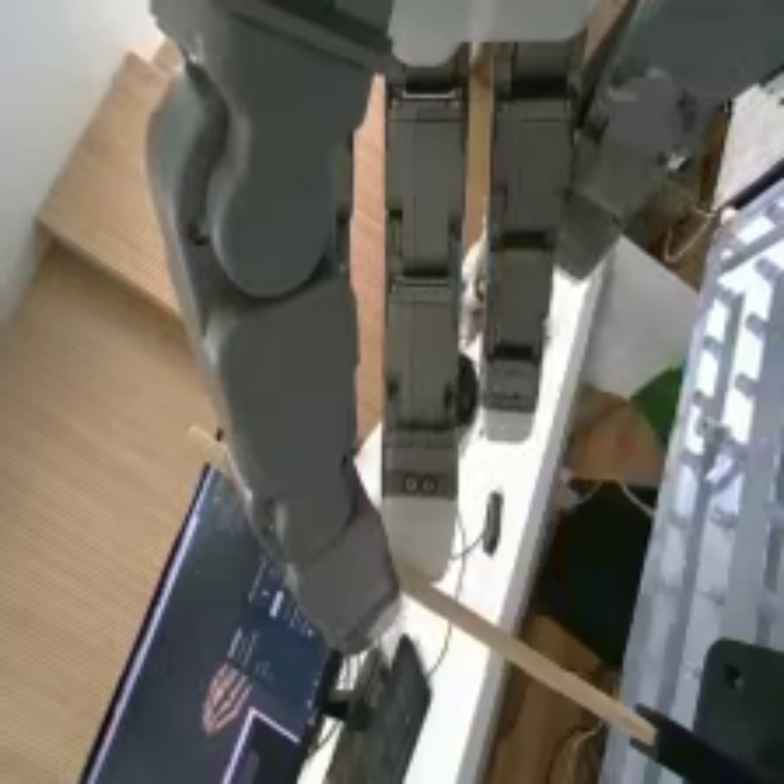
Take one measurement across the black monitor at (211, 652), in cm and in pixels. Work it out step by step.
Actual span ~ 32.2 cm
Edge pixels: (146, 626), (328, 699)
Span in the image = sqrt((328 - 146)**2 + (699 - 626)**2) = 196 px
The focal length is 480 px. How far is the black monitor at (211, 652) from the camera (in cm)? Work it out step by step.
Depth = focal length * actual span / span in the image = 480 * 32.2 / 196 = 78.9 cm
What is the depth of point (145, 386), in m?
2.416
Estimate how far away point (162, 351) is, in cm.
245.7
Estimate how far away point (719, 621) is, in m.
0.188
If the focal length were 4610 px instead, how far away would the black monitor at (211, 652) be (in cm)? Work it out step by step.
Depth = focal length * actual span / span in the image = 4610 * 32.2 / 196 = 757.4 cm
